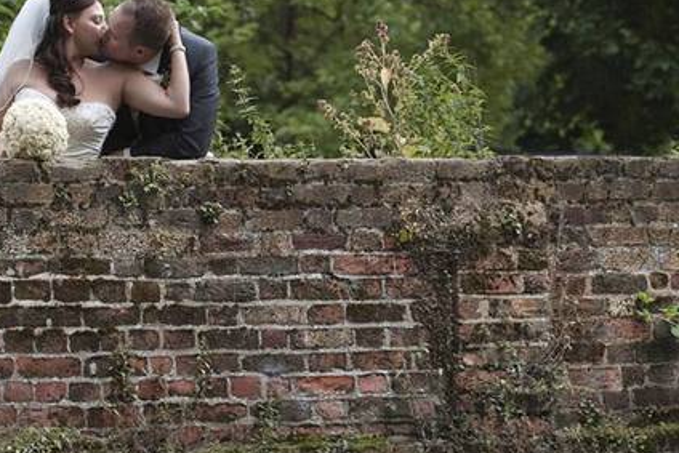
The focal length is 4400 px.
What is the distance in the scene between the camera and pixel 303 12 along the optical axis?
185 feet

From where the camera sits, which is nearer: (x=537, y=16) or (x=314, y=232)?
(x=314, y=232)

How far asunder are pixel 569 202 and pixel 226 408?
5.59 feet

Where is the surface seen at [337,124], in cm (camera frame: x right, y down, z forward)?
(-1, -40, 1734)

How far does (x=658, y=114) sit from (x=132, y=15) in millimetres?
25345

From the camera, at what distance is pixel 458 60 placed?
1889cm

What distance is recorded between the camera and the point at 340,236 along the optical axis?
16.2 meters

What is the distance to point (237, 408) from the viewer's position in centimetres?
1597

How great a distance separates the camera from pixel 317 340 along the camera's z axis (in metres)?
16.1

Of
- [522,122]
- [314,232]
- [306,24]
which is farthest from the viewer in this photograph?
[306,24]

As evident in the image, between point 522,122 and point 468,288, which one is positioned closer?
point 468,288

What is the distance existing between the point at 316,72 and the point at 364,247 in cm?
3859

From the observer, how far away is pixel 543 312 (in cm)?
1662

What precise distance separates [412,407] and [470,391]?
0.85 feet

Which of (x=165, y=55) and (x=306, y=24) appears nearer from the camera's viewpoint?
(x=165, y=55)

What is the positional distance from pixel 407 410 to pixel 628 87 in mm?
24421

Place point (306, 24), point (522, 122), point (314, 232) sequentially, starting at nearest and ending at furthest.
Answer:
point (314, 232) < point (522, 122) < point (306, 24)

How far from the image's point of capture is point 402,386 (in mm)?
16337

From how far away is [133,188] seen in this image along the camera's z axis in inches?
624

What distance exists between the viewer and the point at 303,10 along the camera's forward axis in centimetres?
5627

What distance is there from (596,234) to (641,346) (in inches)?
18.8

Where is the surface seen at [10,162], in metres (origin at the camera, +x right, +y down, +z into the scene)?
(-1.17, -0.23, 15.63)

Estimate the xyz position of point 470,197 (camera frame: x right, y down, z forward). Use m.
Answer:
(0.49, -0.11, 16.53)
